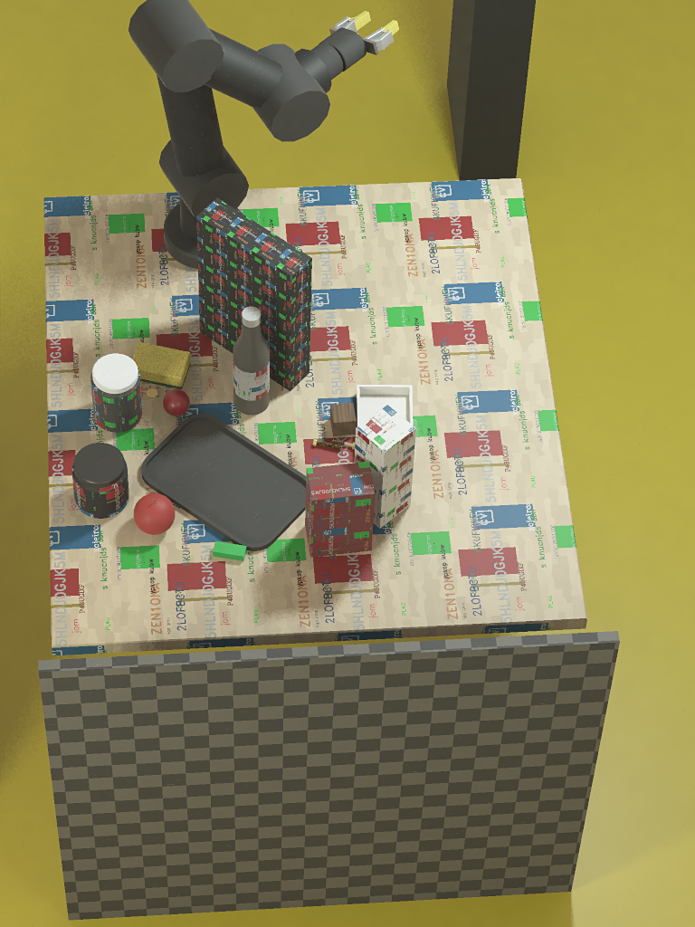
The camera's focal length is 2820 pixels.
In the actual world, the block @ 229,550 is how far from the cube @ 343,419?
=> It comes to 1.0 ft.
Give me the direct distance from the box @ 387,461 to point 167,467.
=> Straight line: 1.3 ft.
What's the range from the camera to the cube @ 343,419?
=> It's 15.2 ft away.
